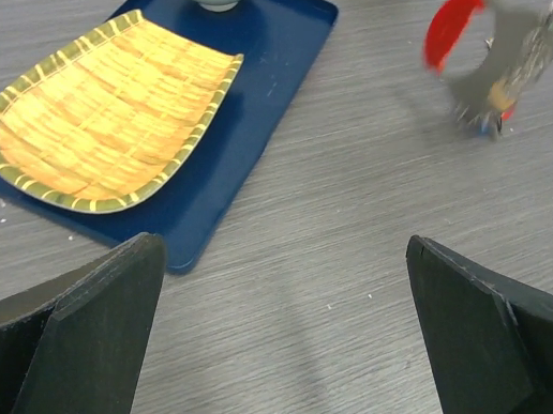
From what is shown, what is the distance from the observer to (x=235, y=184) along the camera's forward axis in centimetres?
36.6

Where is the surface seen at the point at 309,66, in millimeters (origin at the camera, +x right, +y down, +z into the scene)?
(34, -146, 432)

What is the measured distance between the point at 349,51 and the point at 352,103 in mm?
76

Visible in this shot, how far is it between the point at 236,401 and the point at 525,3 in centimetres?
59.0

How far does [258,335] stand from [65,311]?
236 millimetres

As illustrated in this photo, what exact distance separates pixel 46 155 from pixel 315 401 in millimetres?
284

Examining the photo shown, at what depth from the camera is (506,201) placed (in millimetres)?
381

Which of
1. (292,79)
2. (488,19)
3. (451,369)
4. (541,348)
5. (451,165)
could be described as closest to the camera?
(541,348)

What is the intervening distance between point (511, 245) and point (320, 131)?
0.201m

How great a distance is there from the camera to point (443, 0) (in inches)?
20.38

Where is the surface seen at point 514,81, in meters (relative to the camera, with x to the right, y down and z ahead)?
(0.179, -0.094, 0.304)

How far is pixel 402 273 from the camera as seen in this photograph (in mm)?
341

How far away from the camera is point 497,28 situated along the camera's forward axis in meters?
0.293

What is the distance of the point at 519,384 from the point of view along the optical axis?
77 mm

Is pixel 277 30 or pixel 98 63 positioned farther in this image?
pixel 277 30

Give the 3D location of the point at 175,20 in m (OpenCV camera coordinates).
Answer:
(-0.110, -0.204, 0.458)

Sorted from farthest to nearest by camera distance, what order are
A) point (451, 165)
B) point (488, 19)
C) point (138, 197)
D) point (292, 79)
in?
1. point (488, 19)
2. point (292, 79)
3. point (451, 165)
4. point (138, 197)

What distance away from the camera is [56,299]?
9.2 cm

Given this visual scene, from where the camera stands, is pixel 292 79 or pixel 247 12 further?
pixel 247 12

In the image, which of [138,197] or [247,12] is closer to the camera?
[138,197]

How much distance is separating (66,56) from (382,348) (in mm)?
367

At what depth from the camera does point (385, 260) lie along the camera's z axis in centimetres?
34.5

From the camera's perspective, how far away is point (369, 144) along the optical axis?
1.310ft
